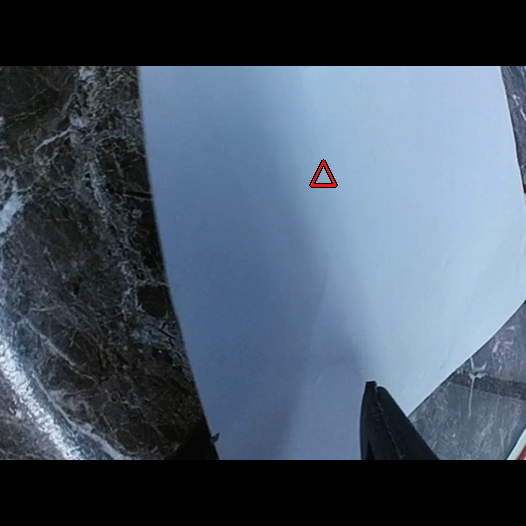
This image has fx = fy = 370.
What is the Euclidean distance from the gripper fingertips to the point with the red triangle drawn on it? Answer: 141 mm
